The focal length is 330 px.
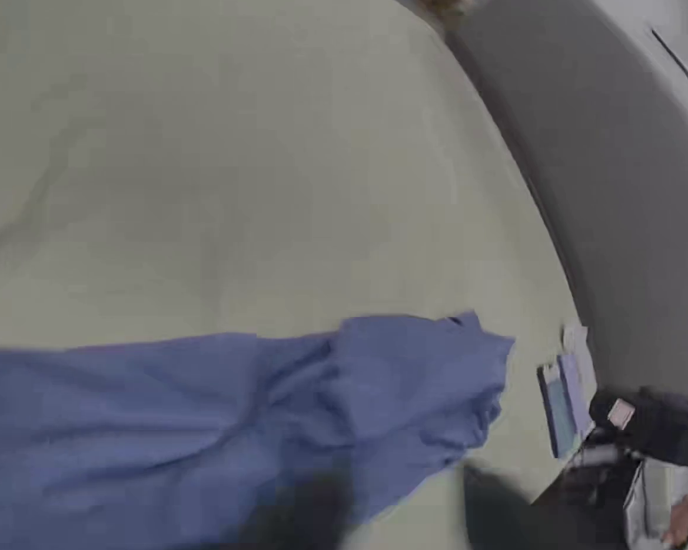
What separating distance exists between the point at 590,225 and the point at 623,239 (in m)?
0.096

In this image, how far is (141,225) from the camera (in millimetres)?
230

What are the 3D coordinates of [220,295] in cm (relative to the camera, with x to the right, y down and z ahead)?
(-9.3, 1.3, 24.5)

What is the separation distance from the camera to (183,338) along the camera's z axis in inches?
8.36

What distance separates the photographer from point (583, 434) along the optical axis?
48.3 cm

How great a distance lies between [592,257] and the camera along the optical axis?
66.1 cm

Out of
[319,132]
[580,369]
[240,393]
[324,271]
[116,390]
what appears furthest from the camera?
[580,369]

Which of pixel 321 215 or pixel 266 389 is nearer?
pixel 266 389

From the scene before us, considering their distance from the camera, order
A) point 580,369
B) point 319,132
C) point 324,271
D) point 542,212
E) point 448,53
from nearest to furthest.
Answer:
point 324,271, point 319,132, point 580,369, point 542,212, point 448,53

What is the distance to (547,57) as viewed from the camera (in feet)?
2.443

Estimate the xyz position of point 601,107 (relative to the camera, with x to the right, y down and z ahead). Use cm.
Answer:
(63.0, -46.9, 62.5)

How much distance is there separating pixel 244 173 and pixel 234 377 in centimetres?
18.8

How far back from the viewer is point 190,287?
234 millimetres

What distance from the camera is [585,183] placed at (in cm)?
67.7

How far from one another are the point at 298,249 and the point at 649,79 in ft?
3.064

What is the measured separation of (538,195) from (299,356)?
82.5 centimetres

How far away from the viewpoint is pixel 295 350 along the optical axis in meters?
0.249

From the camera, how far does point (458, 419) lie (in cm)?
29.5

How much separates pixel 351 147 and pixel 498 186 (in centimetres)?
40.8

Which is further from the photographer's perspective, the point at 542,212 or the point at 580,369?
the point at 542,212

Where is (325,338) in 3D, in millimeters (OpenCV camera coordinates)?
(-15, 51, 269)

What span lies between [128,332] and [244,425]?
99 mm

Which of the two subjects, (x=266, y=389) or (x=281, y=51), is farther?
(x=281, y=51)
